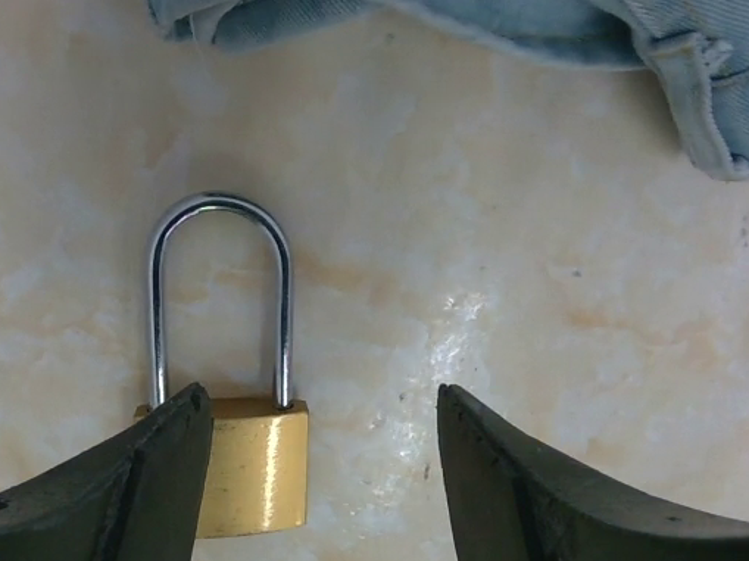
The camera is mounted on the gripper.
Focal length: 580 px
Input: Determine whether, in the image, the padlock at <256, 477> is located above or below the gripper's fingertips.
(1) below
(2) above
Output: (1)
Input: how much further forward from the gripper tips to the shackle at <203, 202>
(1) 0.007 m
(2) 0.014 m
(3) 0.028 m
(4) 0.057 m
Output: (4)
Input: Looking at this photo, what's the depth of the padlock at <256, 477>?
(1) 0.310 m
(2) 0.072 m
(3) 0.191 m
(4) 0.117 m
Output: (3)
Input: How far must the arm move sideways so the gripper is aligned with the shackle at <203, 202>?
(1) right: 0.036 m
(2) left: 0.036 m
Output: (2)
